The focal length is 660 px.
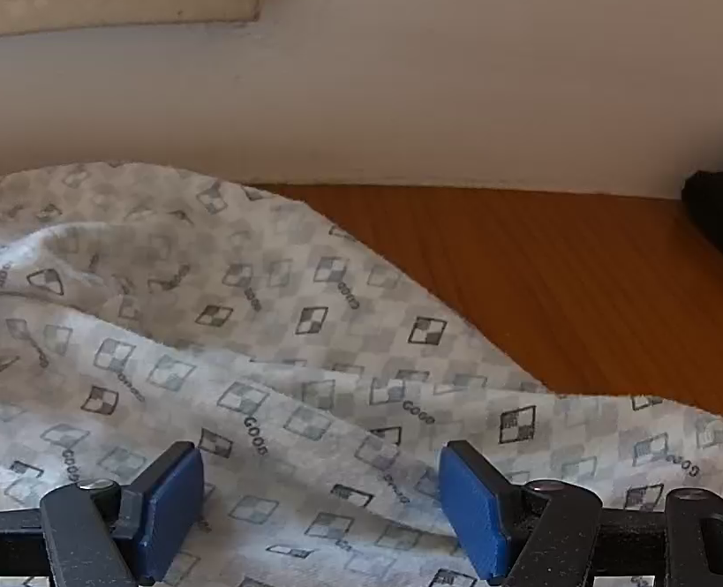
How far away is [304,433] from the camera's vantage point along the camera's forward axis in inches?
6.06

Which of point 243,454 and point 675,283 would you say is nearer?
point 243,454

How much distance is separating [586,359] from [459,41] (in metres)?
0.152

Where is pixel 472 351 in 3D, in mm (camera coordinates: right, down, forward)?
(32, 17, 190)

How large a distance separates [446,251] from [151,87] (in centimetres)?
14.8

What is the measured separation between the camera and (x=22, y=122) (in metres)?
0.270

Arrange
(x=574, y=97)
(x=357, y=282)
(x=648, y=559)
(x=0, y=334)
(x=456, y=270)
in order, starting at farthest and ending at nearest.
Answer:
(x=574, y=97) → (x=456, y=270) → (x=357, y=282) → (x=0, y=334) → (x=648, y=559)

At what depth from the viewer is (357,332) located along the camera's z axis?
7.61 inches

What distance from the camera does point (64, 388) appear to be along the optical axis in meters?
0.151

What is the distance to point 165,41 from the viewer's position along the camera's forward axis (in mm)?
261

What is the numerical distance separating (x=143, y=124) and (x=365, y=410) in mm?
188

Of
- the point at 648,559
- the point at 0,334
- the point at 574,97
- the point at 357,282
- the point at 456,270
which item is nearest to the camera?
the point at 648,559

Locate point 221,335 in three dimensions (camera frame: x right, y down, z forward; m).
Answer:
(-0.038, 0.012, 0.178)

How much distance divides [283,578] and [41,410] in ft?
0.223

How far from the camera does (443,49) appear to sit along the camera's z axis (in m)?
0.284

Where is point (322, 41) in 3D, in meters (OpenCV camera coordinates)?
(-0.016, -0.110, 0.273)

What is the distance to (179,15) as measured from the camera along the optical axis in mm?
225

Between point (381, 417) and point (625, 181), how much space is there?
239 mm

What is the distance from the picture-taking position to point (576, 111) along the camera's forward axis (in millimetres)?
310

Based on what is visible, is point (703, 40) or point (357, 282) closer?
point (357, 282)

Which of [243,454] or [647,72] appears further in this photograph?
[647,72]

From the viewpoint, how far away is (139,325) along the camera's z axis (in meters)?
0.162
